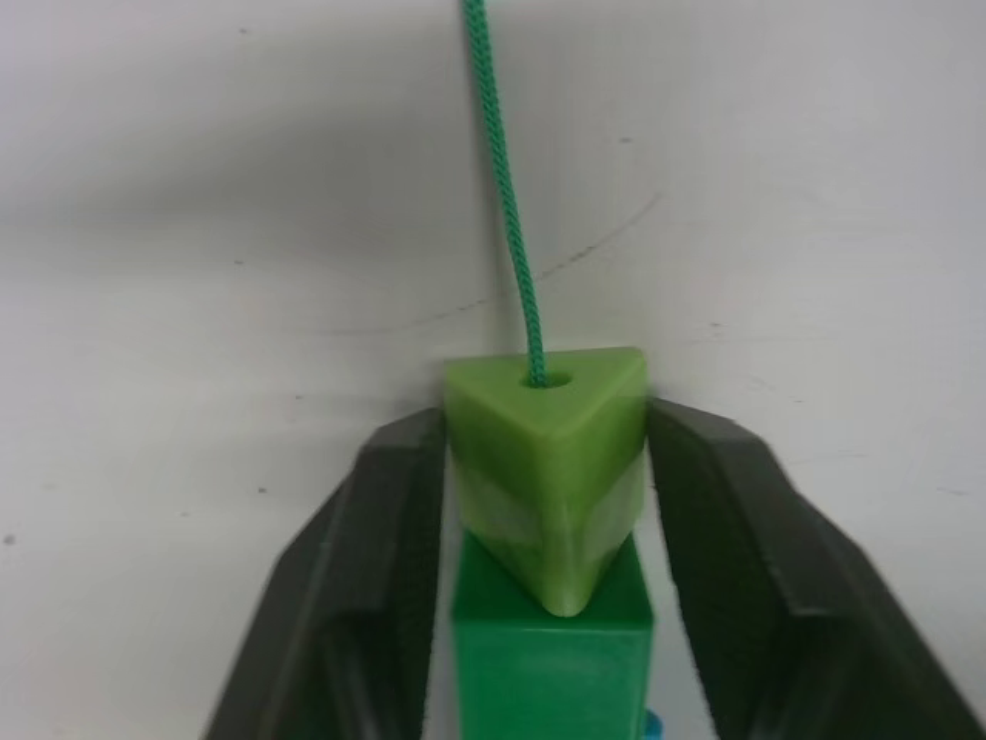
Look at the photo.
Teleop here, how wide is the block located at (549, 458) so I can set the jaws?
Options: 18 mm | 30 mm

30 mm

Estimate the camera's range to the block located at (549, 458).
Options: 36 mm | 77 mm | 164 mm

77 mm

